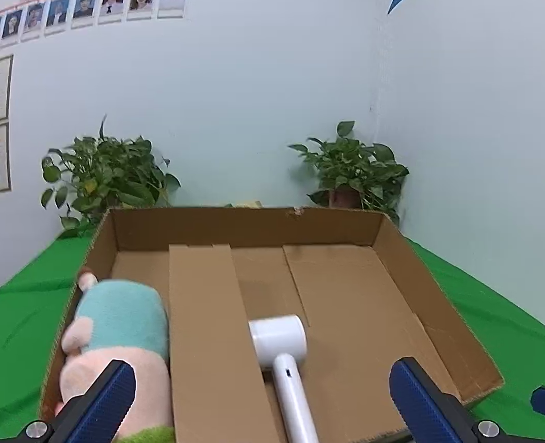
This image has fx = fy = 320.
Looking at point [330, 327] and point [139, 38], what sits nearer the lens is point [330, 327].
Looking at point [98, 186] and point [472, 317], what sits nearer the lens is point [472, 317].
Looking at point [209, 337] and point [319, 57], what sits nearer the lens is point [209, 337].
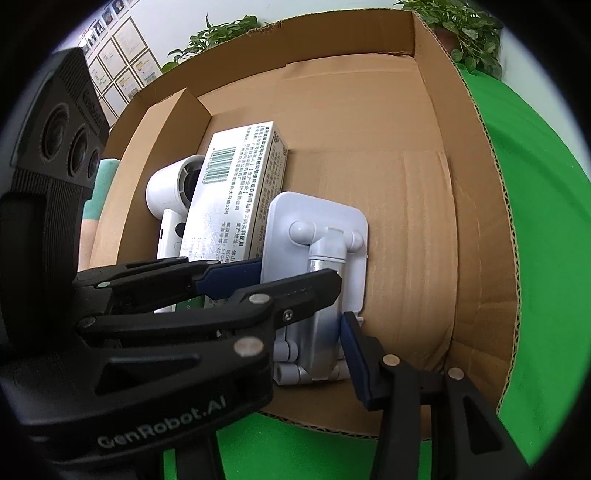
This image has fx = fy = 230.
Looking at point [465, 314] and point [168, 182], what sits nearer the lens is point [465, 314].
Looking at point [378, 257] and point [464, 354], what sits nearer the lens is point [464, 354].
